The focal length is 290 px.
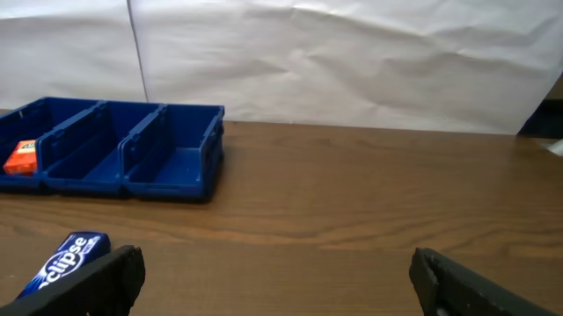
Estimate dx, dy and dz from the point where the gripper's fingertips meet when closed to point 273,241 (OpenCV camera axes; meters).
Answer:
(-0.008, 0.062, 0.229)

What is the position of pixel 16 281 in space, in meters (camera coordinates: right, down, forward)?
(-0.249, 0.114, 0.271)

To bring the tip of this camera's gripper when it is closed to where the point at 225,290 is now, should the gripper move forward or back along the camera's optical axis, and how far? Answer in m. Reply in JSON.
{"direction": "forward", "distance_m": 0.173}

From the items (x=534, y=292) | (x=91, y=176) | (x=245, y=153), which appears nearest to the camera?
(x=534, y=292)

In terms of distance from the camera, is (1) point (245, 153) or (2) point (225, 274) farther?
(1) point (245, 153)

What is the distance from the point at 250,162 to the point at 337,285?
251mm

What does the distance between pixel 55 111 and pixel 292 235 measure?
0.437m

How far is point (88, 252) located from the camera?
27.4cm

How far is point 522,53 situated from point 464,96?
115 mm

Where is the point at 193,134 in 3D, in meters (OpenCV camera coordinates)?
(-0.147, -0.044, 0.488)

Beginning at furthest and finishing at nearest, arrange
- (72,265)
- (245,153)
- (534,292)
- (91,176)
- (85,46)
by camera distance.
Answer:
(85,46), (245,153), (91,176), (534,292), (72,265)

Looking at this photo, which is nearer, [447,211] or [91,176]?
[447,211]

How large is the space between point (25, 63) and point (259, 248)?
61.5 cm

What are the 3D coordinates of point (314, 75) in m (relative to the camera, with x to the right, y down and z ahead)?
(0.068, -0.167, 0.565)

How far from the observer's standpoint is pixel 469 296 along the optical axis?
71mm

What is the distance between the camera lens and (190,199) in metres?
0.384

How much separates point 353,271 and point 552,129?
64.0 cm

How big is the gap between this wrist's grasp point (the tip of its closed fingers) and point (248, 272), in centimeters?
21.2

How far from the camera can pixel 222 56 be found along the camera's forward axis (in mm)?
548

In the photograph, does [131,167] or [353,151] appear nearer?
[131,167]

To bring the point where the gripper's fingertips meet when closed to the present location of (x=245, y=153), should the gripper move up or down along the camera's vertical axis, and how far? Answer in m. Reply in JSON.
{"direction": "up", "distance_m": 0.044}

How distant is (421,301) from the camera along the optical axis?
0.094m

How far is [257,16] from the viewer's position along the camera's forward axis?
51.3cm

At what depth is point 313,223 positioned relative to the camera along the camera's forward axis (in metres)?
0.359

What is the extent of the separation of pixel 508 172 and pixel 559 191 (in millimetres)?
67

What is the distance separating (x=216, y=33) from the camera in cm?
52.9

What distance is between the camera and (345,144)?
0.552 metres
